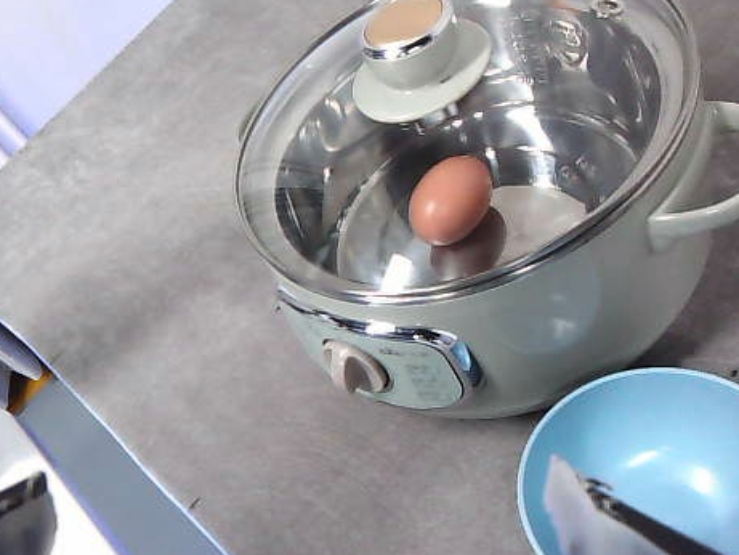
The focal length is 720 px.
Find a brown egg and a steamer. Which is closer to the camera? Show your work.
Brown egg: pixel (449, 199), depth ≈ 41.5 cm
Steamer: pixel (585, 331), depth ≈ 34.4 cm
Depths: 34.4 < 41.5
Answer: steamer
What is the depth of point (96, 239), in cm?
68.4
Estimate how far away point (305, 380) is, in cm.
49.7
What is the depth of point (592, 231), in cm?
30.4
